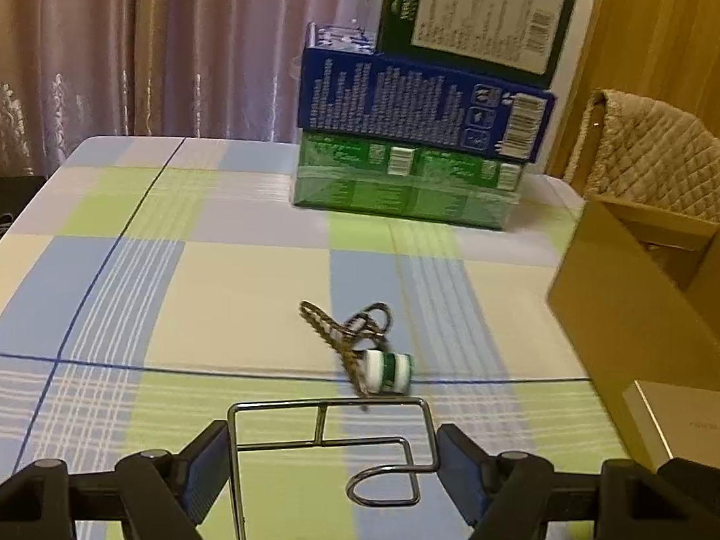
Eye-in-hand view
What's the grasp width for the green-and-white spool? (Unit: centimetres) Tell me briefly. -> 3.6 cm wide.
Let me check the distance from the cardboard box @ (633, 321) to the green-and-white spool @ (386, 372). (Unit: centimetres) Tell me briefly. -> Close to 20.5 cm.
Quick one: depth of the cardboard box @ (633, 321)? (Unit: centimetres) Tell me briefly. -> It's 34.0 cm away.
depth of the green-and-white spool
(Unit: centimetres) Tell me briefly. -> It's about 34.8 cm away.
